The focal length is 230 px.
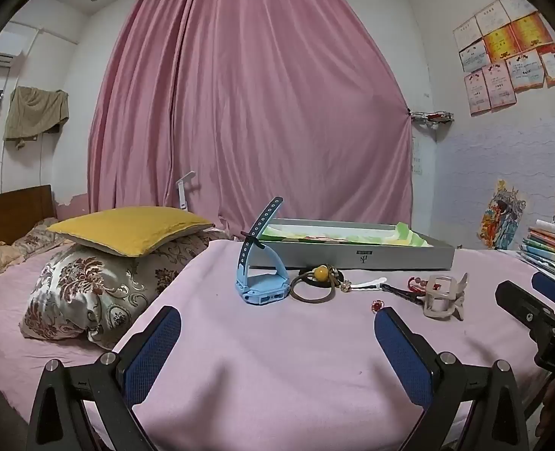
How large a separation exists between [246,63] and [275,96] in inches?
13.30

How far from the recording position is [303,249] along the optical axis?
308 millimetres

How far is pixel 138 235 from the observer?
503 mm

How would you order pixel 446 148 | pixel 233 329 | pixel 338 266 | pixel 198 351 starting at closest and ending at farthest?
1. pixel 198 351
2. pixel 233 329
3. pixel 338 266
4. pixel 446 148

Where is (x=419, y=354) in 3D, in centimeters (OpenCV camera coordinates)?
(5.3, 4.6, 6.4)

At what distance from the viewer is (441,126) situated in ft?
4.070

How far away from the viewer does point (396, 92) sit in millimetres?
1259

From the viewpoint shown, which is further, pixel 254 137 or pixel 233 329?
pixel 254 137

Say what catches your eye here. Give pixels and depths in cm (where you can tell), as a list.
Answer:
- shallow grey box (357, 257): 30.8 cm
- yellow pillow (130, 231): 51.0 cm
- blue watch (261, 278): 25.2 cm
- small red ring (377, 305)
- patterned pillow (85, 293): 36.2 cm
- pink curtain (251, 112): 136.2 cm

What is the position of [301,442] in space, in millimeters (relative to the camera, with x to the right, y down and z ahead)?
(12, 110, 80)

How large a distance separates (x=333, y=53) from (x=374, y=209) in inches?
43.51

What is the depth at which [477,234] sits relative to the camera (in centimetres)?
93.5

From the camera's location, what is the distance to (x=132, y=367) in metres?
0.057

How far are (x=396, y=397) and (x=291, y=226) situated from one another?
463 millimetres

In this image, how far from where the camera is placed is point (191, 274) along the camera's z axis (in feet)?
0.919

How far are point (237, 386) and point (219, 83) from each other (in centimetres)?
162.8

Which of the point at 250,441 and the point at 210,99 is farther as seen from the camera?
the point at 210,99

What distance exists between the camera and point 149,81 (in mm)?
1284
